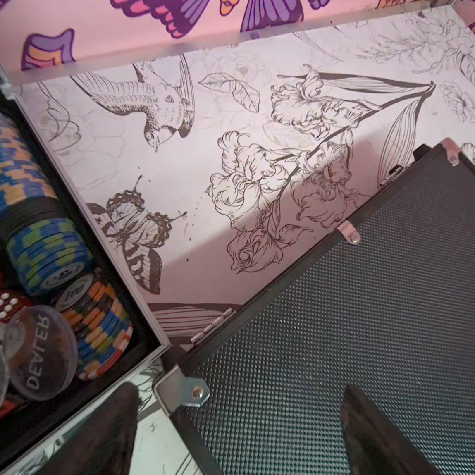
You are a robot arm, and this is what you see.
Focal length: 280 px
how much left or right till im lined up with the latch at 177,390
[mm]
Something like 31 mm left.
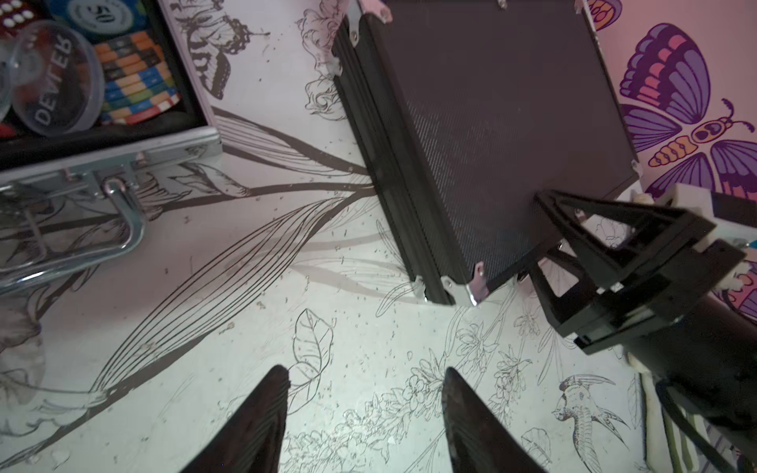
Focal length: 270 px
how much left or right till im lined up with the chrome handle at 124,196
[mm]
Something like 125 mm left.
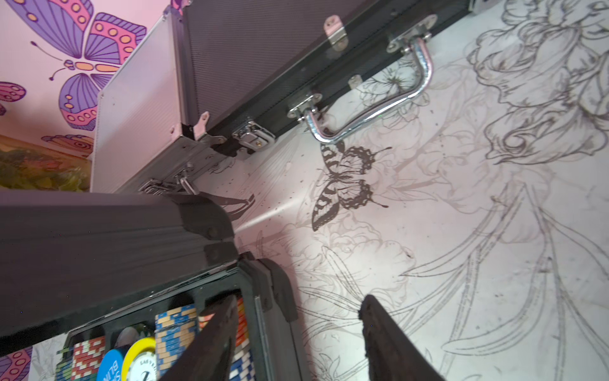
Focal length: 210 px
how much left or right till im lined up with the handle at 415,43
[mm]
Something like 85 mm right.
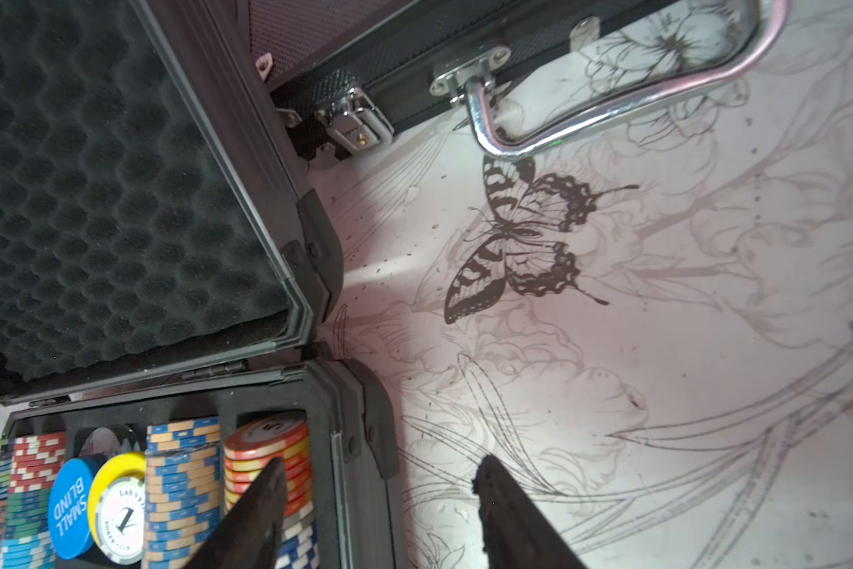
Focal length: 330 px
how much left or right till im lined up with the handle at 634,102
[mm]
Something like 98 mm right.
